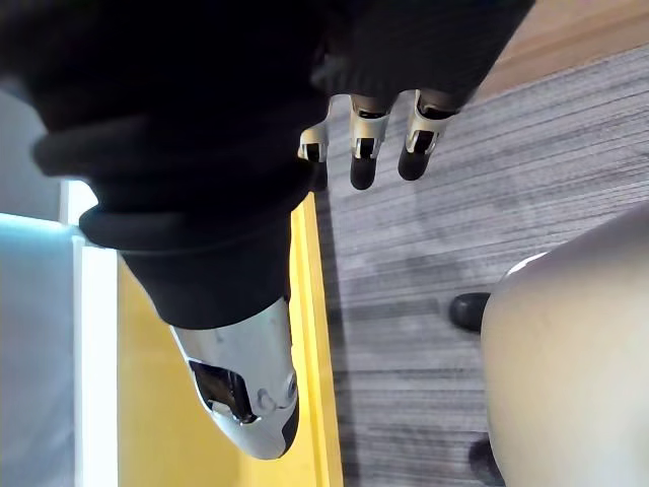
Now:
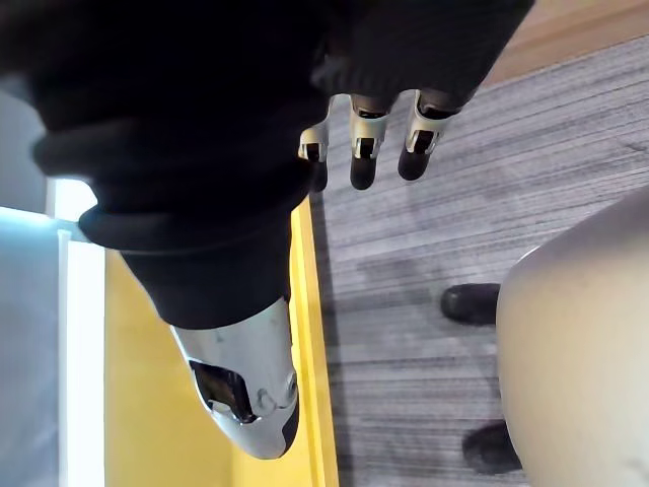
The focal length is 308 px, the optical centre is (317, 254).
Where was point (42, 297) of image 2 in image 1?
[56, 302]
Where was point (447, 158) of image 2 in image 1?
[457, 166]
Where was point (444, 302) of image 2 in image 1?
[453, 311]
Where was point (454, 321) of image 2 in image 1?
[463, 331]
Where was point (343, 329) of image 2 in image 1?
[350, 337]
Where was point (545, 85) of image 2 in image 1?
[558, 91]
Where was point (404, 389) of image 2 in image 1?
[411, 399]
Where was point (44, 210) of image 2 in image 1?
[57, 217]
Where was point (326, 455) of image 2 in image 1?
[332, 467]
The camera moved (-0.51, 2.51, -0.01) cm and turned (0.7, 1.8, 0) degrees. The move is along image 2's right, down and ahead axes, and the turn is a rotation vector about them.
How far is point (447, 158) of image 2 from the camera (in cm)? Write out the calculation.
Same point in image 1: (457, 166)
Lens distortion: small
Without the rotation = (457, 166) rotated by (-0.7, -1.8, 0) degrees = (445, 171)
Disparity in y = 171 - 158 = 13 px
Pixels from centre = 171 - 254 = -83 px
Depth = (focal length · move down - pixels from centre · move ahead) / disparity = (308 · 2.51 - (-83) · (-0.01)) / 13 = (773.08 - 0.83) / 13 = 772.25 / 13 = 59.4 cm
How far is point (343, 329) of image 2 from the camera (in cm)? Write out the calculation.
Same point in image 1: (350, 337)
Lens distortion: small
Without the rotation = (350, 337) rotated by (-0.7, -1.8, 0) degrees = (340, 341)
Disparity in y = 341 - 329 = 12 px
Pixels from centre = 341 - 254 = 87 px
Depth = (focal length · move down - pixels from centre · move ahead) / disparity = (308 · 2.51 - 87 · (-0.01)) / 12 = (773.08 - (-0.87)) / 12 = 773.95 / 12 = 64.5 cm
